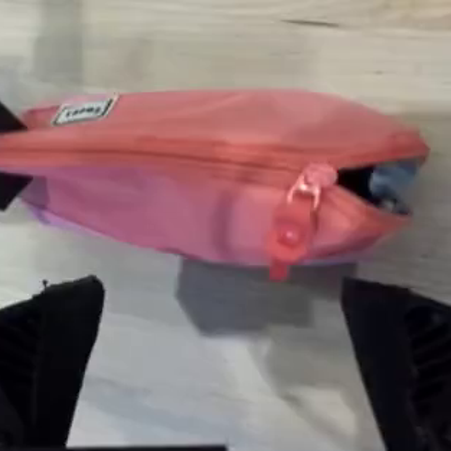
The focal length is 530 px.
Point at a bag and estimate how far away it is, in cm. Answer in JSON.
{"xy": [245, 177], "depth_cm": 21.9}
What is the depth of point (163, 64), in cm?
31.0
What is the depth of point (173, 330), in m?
0.329
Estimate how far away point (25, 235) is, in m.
0.350
